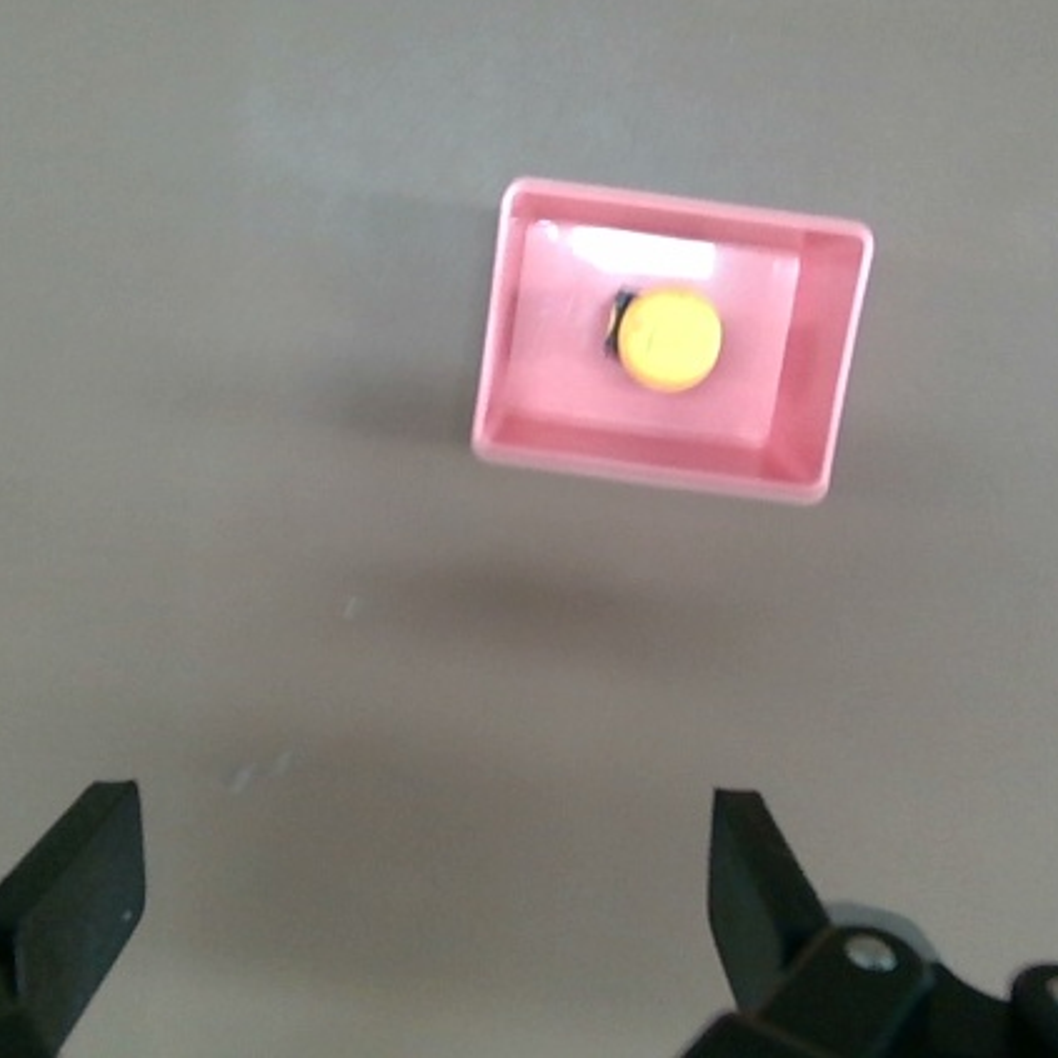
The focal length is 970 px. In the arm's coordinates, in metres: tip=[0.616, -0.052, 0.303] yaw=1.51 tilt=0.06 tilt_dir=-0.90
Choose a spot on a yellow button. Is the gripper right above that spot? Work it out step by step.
Yellow button: at (669, 331)
Spot straight below the gripper: (496, 488)
Offset right in the picture ≈ 0.067 m
Offset up in the picture ≈ 0.077 m
Picture right, in the arm's axes = (cos(yaw), sin(yaw)) = (cos(1.51), sin(1.51)) = (0.061, 0.998)
Picture up, in the arm's axes = (-sin(yaw), cos(yaw)) = (-0.998, 0.061)
Move = offset right * picture right + offset up * picture up = 0.067 * (0.061, 0.998) + 0.077 * (-0.998, 0.061) = (-0.073, 0.072) m
Target = tip + move = (0.616, -0.052) + (-0.073, 0.072) = (0.543, 0.020) m
Length of the move = sqrt((-0.073)^2 + 0.072^2) = 0.103 m
Lined up (within 0.02 m)? 0.103 >= 0.02, so no
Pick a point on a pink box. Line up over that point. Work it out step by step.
Pink box: at (751, 431)
Spot straight below the gripper: (496, 488)
Offset right in the picture ≈ 0.120 m
Offset up in the picture ≈ 0.028 m
Picture right, in the arm's axes = (cos(yaw), sin(yaw)) = (cos(1.51), sin(1.51)) = (0.061, 0.998)
Picture up, in the arm's axes = (-sin(yaw), cos(yaw)) = (-0.998, 0.061)
Move = offset right * picture right + offset up * picture up = 0.120 * (0.061, 0.998) + 0.028 * (-0.998, 0.061) = (-0.021, 0.121) m
Target = tip + move = (0.616, -0.052) + (-0.021, 0.121) = (0.595, 0.069) m
Length of the move = sqrt((-0.021)^2 + 0.121^2) = 0.123 m
Lined up before the move (within 0.02 m)? 0.123 >= 0.02, so no
